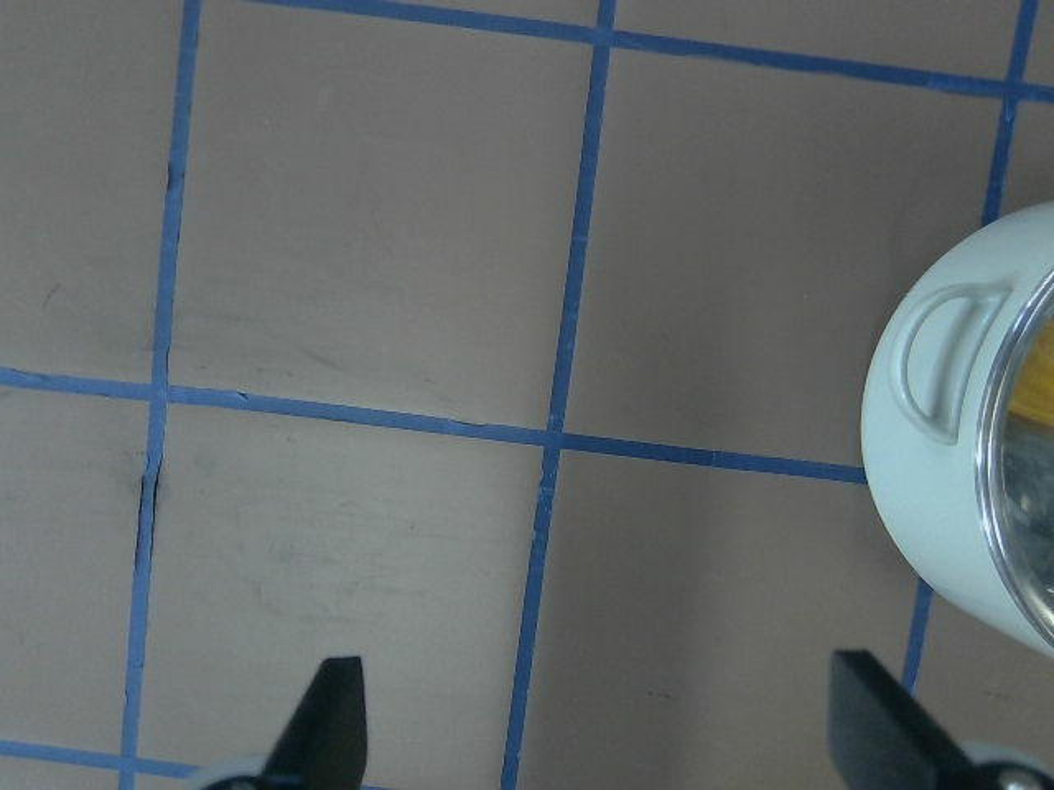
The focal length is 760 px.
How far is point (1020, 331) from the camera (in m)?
0.329
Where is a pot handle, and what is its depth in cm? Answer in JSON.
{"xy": [985, 297], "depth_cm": 35.2}
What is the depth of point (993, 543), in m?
0.344
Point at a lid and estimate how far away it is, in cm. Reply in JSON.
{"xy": [1012, 385], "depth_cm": 33.5}
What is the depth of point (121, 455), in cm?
46.6
